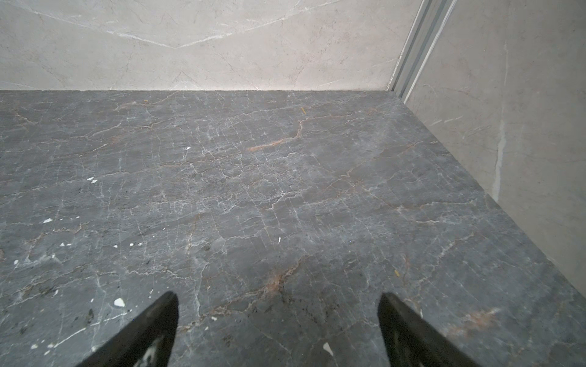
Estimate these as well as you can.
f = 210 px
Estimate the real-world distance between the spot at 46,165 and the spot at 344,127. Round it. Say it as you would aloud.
Forty centimetres.
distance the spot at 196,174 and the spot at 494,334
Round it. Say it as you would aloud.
Thirty-one centimetres.
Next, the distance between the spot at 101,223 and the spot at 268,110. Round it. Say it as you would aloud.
Twenty-six centimetres.
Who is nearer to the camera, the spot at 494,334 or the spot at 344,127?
The spot at 494,334.
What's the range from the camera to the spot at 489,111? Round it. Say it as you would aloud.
Thirty centimetres.
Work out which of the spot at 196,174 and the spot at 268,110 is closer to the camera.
The spot at 196,174.
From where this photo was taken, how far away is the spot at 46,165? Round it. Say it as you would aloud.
Twenty-five centimetres.
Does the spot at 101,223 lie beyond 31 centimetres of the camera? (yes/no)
No.
